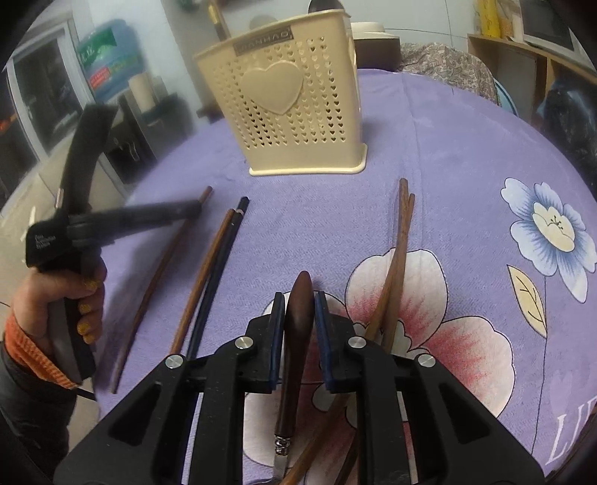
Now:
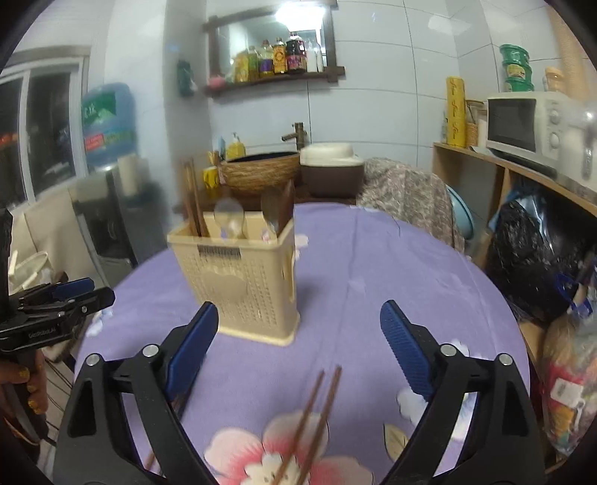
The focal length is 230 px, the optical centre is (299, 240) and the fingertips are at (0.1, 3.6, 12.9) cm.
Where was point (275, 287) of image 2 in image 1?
[342, 73]
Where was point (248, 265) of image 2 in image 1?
[304, 48]
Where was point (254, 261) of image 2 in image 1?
[311, 39]
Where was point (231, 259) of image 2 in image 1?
[279, 47]
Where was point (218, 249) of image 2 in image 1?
[262, 38]
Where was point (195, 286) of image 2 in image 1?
[232, 111]
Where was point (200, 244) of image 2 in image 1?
[237, 39]
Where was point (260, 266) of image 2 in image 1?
[320, 43]
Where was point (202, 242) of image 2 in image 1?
[239, 38]
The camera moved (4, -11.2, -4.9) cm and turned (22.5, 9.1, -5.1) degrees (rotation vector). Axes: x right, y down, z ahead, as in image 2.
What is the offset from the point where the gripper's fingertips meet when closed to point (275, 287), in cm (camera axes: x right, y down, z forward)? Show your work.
Same point in image 1: (342, 73)
Lens distortion: too large to triangulate
Depth: about 23.0 cm
Right of the camera = (x - centre x) * depth / focal length = (275 - 299) * 23.0 / 230 = -2.4 cm
Down from the camera = (y - centre y) * depth / focal length = (287 - 240) * 23.0 / 230 = 4.7 cm
Offset = (right, down, depth) - fingertips = (-2.4, 4.7, 23.0) - (0.1, 3.6, 12.9) = (-2.5, 1.1, 10.1) cm
Between the fingers? no
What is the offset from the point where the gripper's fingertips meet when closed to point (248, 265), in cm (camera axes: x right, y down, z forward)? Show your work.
Same point in image 1: (304, 48)
Lens distortion: too large to triangulate
Depth: about 22.1 cm
Right of the camera = (x - centre x) * depth / focal length = (248 - 299) * 22.1 / 230 = -4.9 cm
Down from the camera = (y - centre y) * depth / focal length = (265 - 240) * 22.1 / 230 = 2.4 cm
Offset = (right, down, depth) - fingertips = (-4.9, 2.4, 22.1) - (0.1, 3.6, 12.9) = (-5.0, -1.2, 9.2) cm
Between the fingers? no
